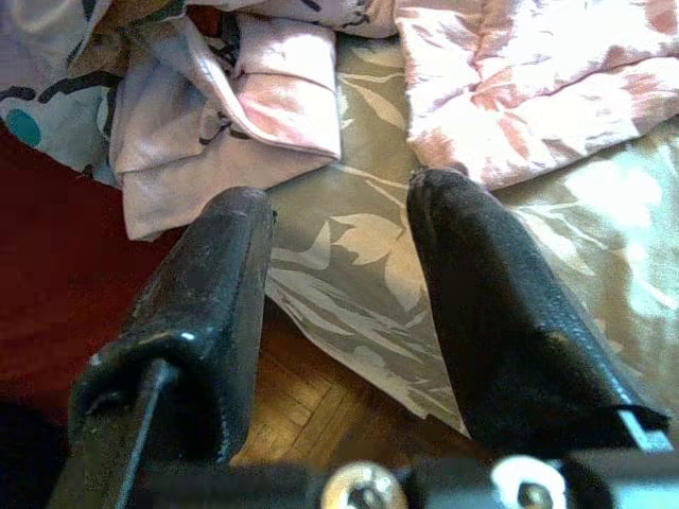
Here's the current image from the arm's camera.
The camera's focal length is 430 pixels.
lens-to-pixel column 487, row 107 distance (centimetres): 24.5
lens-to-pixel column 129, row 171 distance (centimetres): 28.6
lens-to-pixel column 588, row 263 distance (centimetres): 22.8
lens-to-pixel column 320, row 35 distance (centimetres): 27.1
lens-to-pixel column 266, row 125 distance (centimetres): 25.9
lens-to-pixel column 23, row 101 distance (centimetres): 29.9
